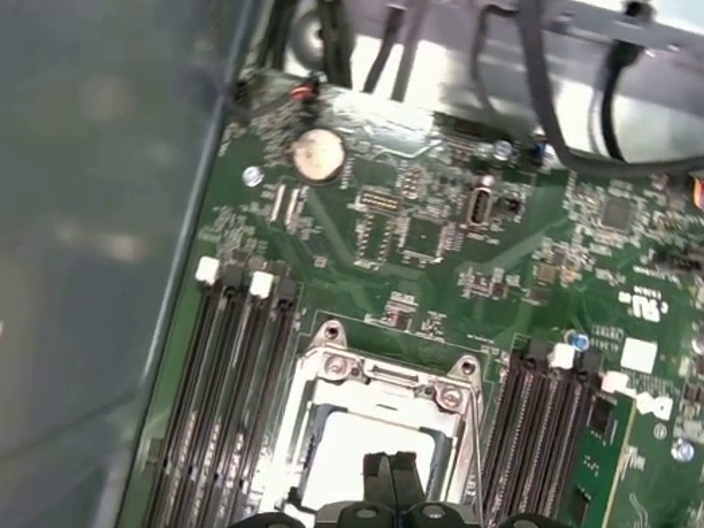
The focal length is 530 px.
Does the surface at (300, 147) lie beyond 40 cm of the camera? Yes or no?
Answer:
No
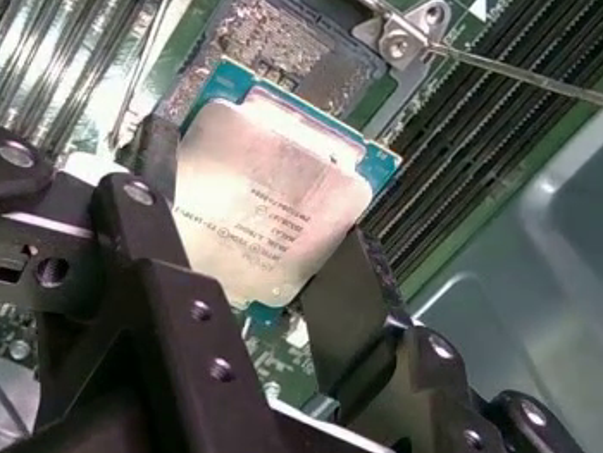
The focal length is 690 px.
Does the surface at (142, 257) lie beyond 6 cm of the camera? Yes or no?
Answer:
Yes
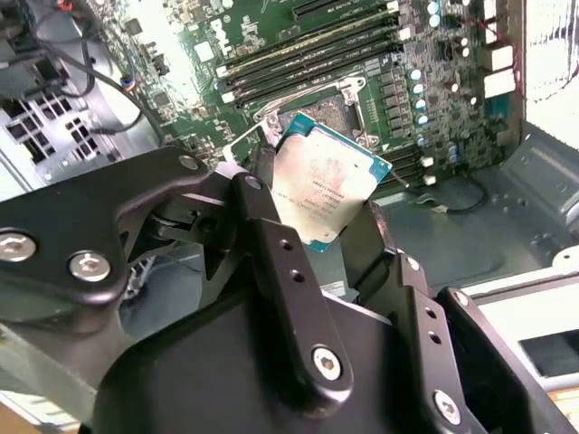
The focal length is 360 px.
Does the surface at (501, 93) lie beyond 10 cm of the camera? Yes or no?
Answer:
Yes
